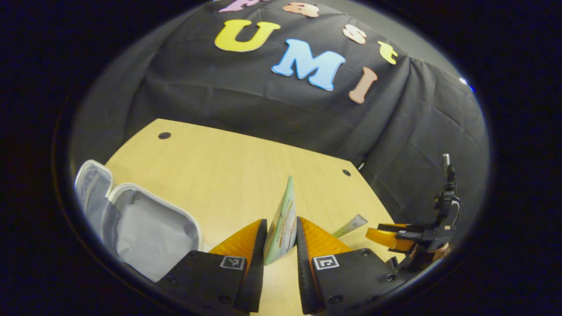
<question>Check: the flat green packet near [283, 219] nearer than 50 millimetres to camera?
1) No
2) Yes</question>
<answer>1</answer>
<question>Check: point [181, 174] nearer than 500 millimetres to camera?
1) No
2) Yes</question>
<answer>2</answer>
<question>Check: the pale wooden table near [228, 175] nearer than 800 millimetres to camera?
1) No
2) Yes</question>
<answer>2</answer>
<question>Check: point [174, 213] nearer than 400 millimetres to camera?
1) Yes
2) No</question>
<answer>1</answer>
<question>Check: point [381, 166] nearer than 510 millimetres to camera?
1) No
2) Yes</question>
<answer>1</answer>
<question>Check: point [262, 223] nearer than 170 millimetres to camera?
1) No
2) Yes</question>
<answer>2</answer>
